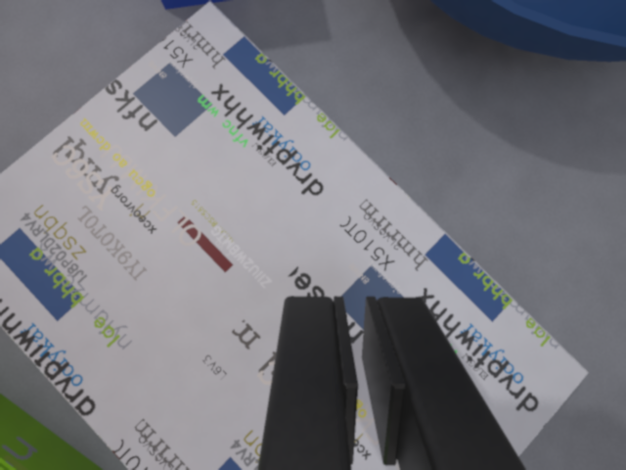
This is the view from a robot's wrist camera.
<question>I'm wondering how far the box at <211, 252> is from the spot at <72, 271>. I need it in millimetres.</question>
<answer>43 millimetres</answer>
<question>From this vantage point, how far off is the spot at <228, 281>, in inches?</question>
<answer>4.3 inches</answer>
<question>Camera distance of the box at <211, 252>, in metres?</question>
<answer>0.109 metres</answer>
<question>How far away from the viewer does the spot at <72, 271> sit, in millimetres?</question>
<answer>107 millimetres</answer>
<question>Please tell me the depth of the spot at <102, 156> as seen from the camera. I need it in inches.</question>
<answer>4.4 inches</answer>
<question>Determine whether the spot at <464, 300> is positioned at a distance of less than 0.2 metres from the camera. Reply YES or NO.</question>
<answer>YES</answer>
